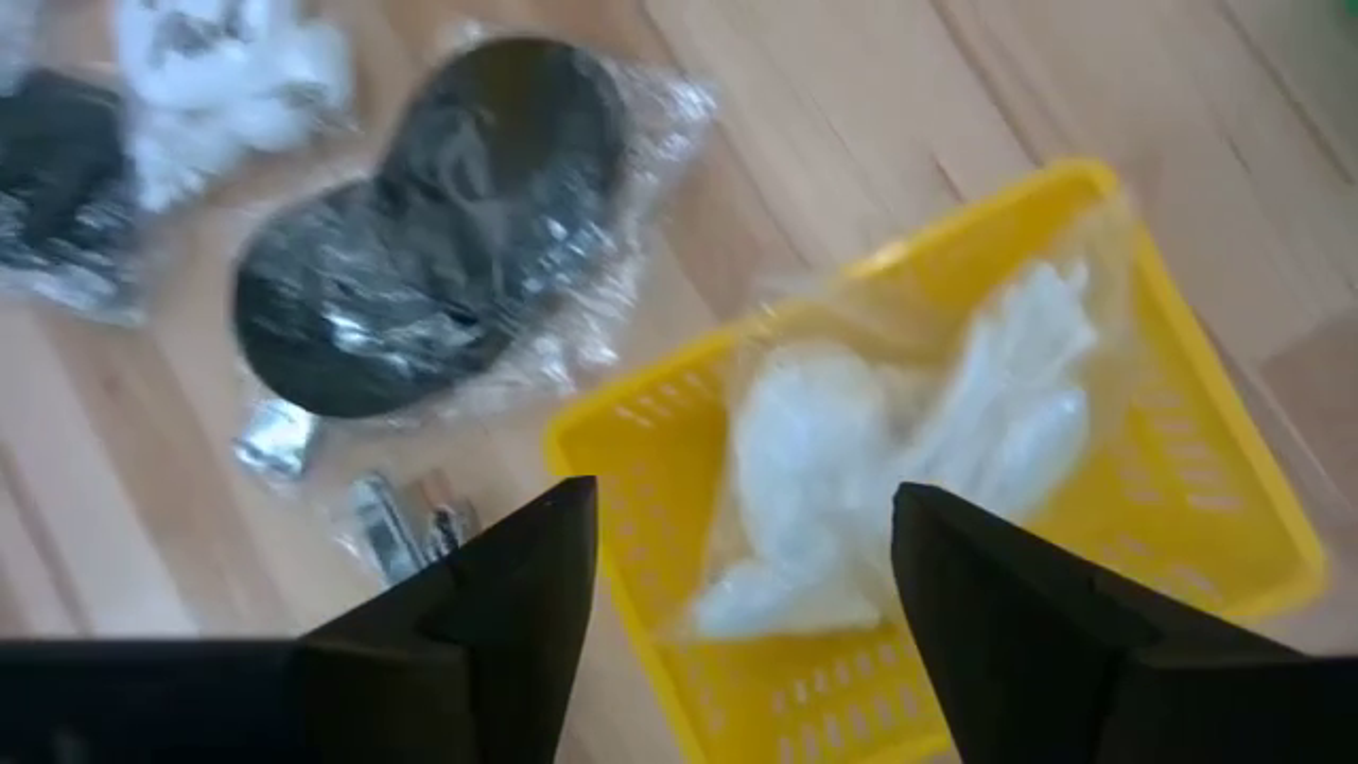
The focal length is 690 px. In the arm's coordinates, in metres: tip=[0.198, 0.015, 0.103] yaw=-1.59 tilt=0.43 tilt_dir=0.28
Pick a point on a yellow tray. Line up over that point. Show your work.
Yellow tray: at (1176, 510)
Spot straight below the gripper: (756, 474)
Gap right in the picture ≈ 0.110 m
Gap up in the picture ≈ -0.010 m
Picture right, in the arm's axes = (cos(yaw), sin(yaw)) = (cos(-1.59), sin(-1.59)) = (-0.019, -1.000)
Picture up, in the arm's axes = (-sin(yaw), cos(yaw)) = (1.000, -0.019)
Move = gap right * picture right + gap up * picture up = 0.110 * (-0.019, -1.000) + (-0.010) * (1.000, -0.019) = (-0.012, -0.110) m
Goal = tip + move = (0.198, 0.015) + (-0.012, -0.110) = (0.186, -0.095) m
Distance to move = sqrt((-0.012)^2 + (-0.110)^2) = 0.111 m
Lined up before moving (within 0.02 m)? 0.111 >= 0.02, so no
